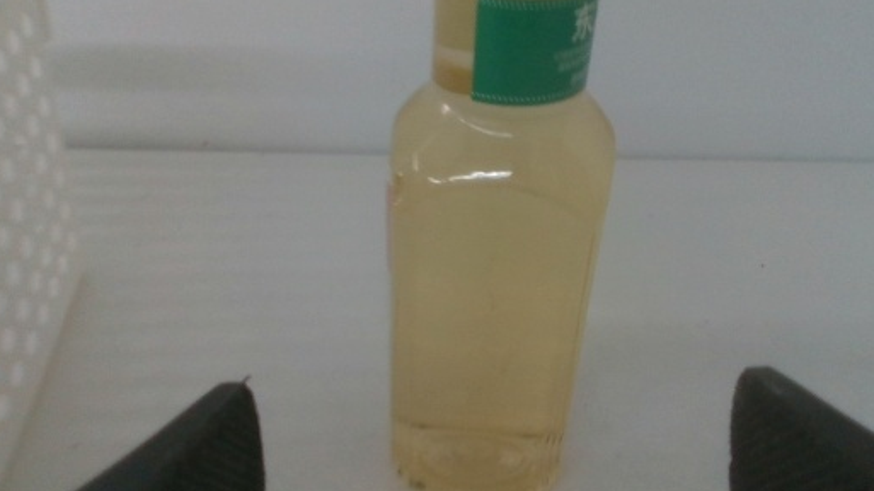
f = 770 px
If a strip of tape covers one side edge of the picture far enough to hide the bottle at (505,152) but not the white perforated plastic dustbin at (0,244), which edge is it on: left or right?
Right
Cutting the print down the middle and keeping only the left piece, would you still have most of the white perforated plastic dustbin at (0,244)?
Yes
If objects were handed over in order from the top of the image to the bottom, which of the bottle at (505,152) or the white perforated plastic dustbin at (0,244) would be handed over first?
The bottle
